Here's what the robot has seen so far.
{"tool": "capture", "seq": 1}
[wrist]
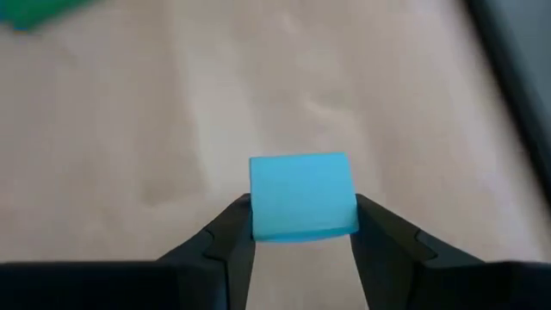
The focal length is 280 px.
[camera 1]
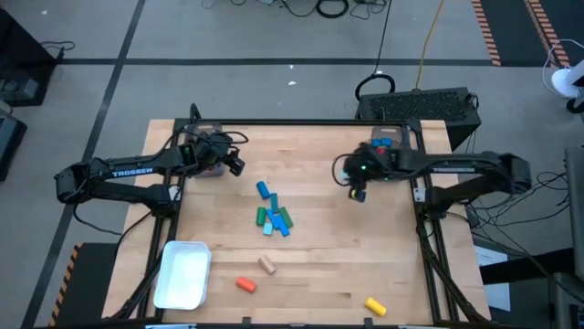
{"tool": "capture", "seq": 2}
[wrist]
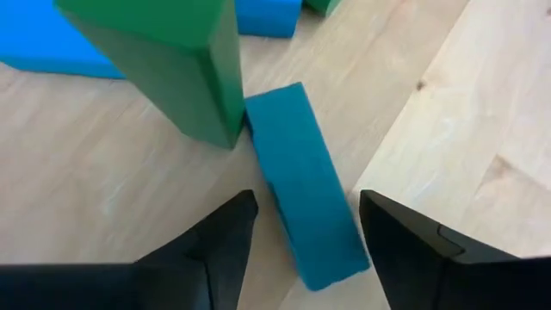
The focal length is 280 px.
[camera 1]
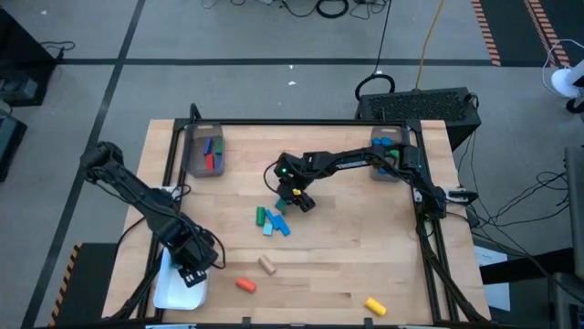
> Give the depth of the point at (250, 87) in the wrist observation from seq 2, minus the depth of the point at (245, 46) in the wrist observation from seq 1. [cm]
-14.7 cm.
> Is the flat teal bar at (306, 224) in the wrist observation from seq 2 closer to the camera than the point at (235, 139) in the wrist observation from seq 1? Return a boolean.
True
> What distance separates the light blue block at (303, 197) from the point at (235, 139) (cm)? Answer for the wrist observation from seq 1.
14.3 cm.
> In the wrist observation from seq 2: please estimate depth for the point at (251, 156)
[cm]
9.5 cm.
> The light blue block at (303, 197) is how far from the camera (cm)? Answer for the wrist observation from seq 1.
9.2 cm.
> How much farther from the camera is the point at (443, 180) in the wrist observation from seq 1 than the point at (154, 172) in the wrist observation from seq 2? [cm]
16.0 cm.
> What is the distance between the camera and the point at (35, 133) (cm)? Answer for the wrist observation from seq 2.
9.0 cm.
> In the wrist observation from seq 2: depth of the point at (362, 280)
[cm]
9.3 cm.
